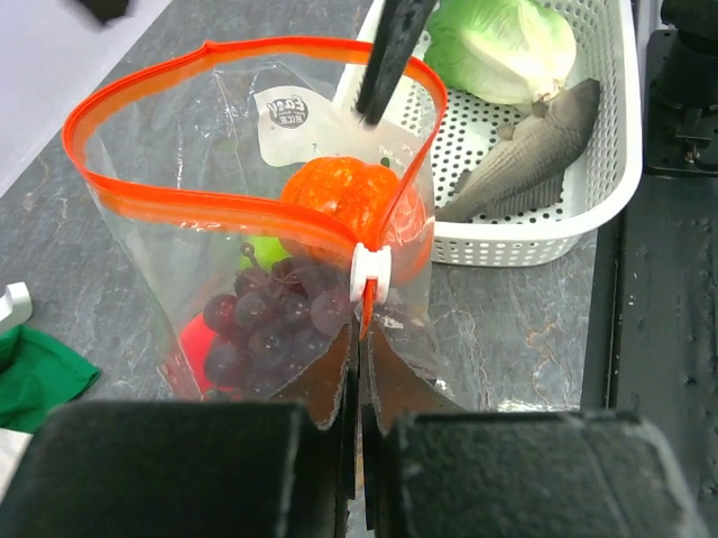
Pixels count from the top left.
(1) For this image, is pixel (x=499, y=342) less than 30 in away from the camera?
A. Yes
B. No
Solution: A. Yes
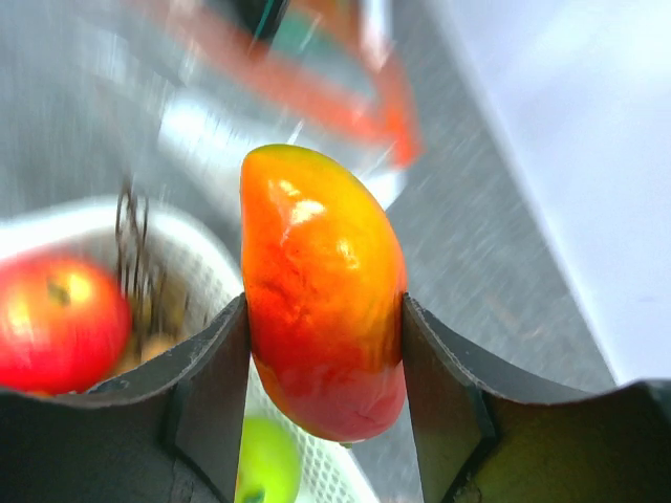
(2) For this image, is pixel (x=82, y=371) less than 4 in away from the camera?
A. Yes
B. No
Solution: B. No
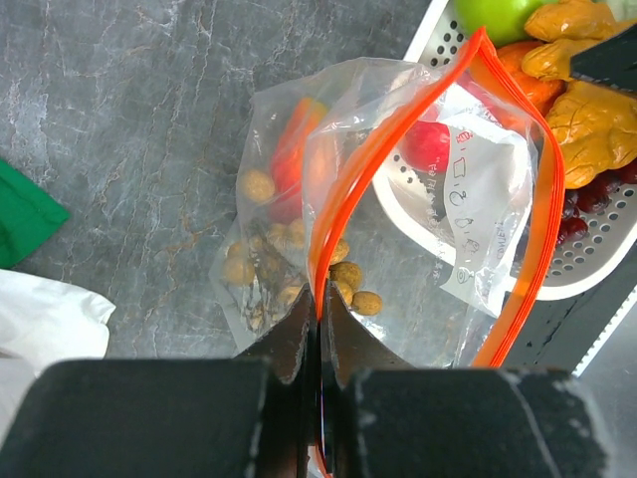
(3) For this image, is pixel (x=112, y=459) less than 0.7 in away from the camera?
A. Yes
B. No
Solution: B. No
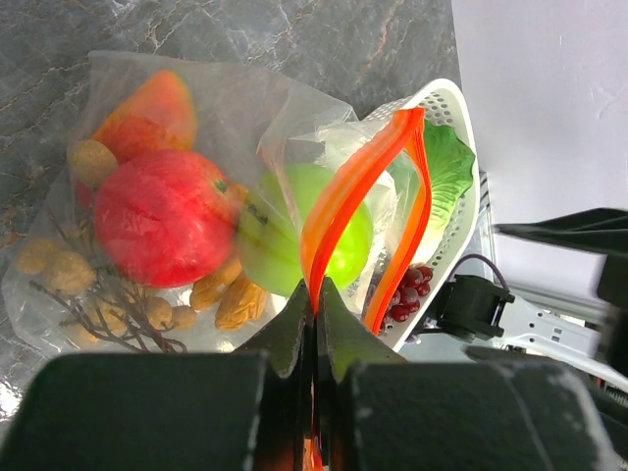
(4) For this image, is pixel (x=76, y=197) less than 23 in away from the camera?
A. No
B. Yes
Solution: B. Yes
